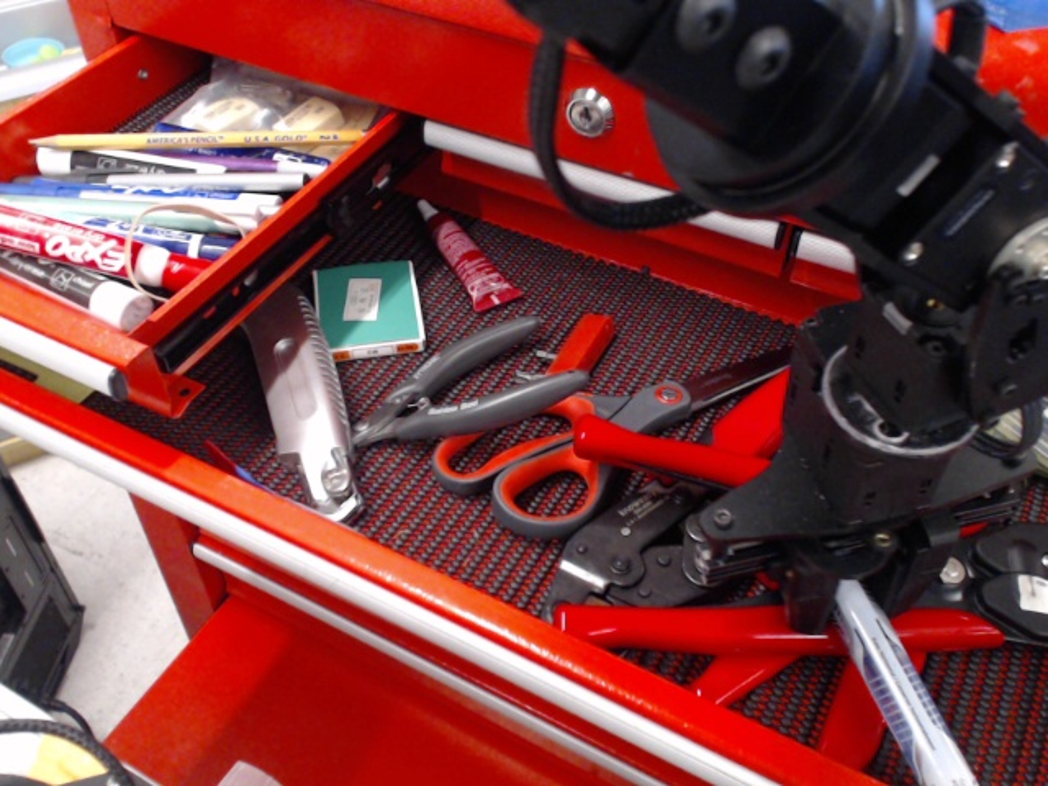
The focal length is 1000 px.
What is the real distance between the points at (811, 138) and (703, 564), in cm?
18.2
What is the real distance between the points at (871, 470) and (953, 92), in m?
0.123
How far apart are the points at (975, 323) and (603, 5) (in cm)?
12.4
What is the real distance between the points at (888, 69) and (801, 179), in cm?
1.9
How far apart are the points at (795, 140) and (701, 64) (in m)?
0.021
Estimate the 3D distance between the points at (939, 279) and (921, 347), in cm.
3.9
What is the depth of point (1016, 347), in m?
0.224
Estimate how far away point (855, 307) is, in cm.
28.2
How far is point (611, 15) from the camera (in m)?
0.126
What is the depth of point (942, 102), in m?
0.164
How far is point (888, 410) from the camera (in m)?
0.249
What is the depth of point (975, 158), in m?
0.176
